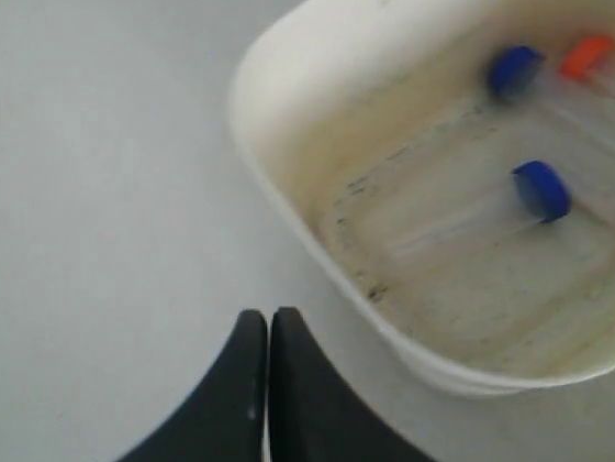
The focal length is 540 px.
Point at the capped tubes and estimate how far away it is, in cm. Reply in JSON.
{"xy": [539, 190], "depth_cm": 31.1}
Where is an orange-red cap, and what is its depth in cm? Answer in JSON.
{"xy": [589, 55], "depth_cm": 34.2}
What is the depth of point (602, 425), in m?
0.264
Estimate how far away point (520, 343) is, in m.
0.287
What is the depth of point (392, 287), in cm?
31.5
